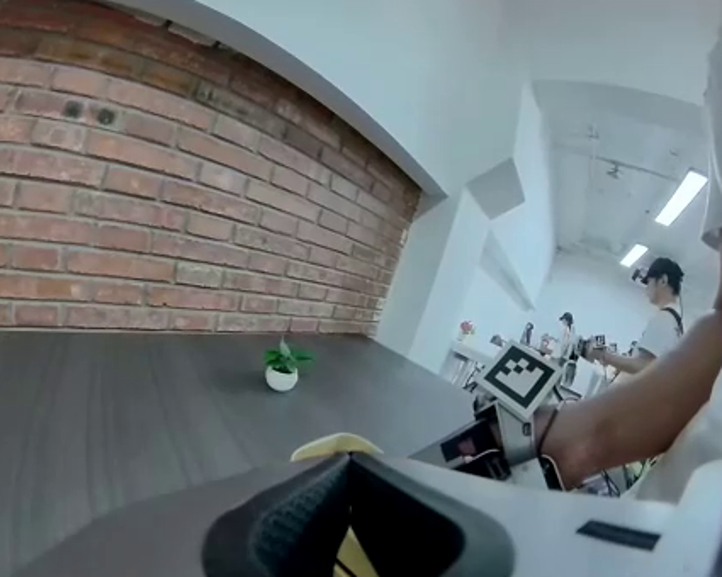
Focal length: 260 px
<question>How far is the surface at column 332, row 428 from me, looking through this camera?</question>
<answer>Roughly 39.3 centimeters.</answer>
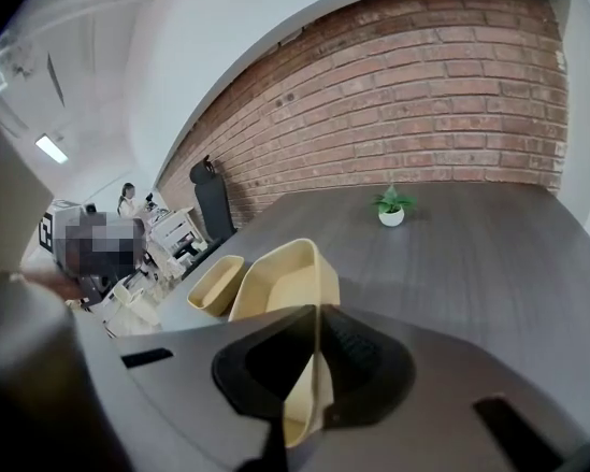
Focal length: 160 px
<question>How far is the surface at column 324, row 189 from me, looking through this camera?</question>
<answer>Roughly 74.7 centimeters.</answer>
